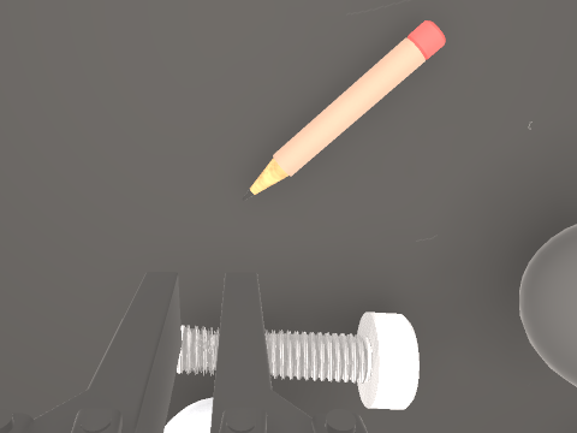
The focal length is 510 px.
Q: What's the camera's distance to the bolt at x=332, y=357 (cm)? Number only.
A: 20.3
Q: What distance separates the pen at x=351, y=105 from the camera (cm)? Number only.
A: 18.1
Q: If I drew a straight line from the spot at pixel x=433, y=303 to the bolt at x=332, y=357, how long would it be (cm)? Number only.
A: 5.4
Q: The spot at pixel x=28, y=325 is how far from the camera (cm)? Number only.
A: 21.7
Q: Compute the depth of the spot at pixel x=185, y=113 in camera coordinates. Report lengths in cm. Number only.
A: 18.8
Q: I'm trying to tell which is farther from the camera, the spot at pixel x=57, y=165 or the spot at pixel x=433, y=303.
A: spot at pixel x=433, y=303
